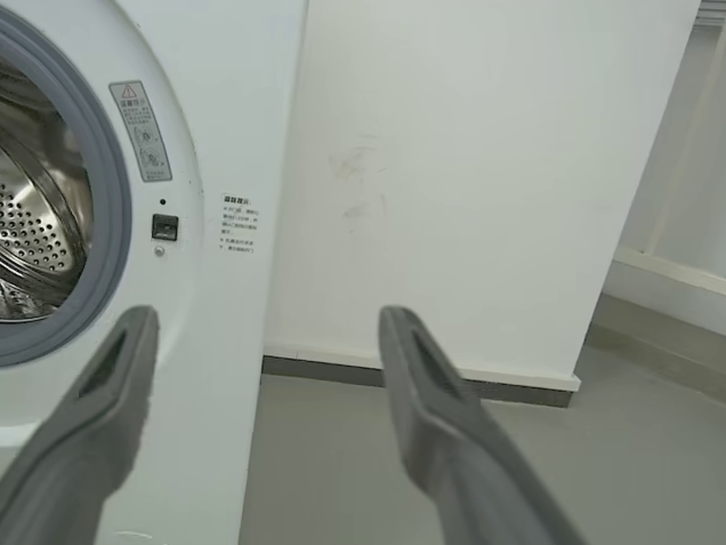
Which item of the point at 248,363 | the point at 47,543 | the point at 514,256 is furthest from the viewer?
the point at 514,256

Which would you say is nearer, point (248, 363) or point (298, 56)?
point (298, 56)

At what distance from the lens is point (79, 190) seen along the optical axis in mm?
775

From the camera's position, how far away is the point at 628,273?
1762mm

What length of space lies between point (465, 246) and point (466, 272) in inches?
2.13

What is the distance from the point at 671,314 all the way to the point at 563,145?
0.878m

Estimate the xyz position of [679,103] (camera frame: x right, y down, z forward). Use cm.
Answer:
(78.4, -42.5, 158.1)

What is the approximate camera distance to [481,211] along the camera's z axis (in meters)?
1.115

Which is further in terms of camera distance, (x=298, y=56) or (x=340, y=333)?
(x=340, y=333)

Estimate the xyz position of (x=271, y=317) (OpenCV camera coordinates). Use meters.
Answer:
(-0.187, 0.088, 1.121)

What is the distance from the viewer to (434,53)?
39.49 inches

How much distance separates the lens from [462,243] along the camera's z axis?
3.708 feet

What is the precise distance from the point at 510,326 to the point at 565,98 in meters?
0.438

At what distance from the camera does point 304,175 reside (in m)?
1.037

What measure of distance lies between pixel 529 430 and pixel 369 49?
0.783m

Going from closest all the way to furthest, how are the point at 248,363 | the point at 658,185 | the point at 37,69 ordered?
the point at 37,69, the point at 248,363, the point at 658,185

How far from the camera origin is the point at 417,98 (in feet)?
3.364

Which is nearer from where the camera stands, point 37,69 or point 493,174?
point 37,69

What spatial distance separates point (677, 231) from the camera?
167.1cm

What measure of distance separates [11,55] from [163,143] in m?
0.135

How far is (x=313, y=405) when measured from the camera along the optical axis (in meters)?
1.106

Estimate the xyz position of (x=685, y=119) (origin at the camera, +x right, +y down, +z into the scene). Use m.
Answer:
(0.808, -0.389, 1.602)
